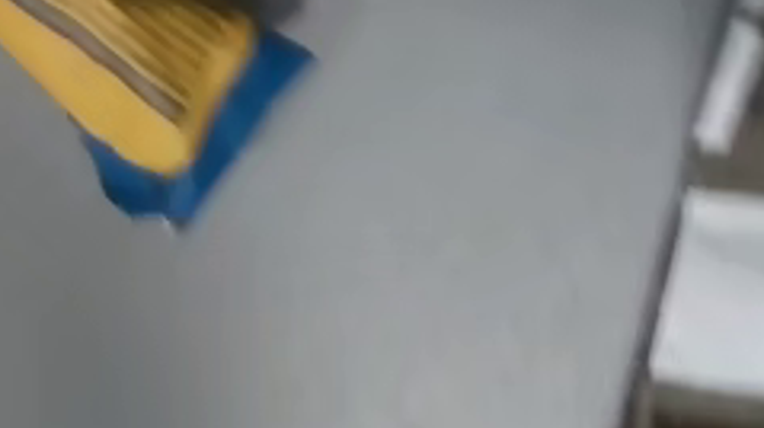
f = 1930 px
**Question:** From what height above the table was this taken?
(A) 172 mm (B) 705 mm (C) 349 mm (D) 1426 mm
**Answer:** (C) 349 mm

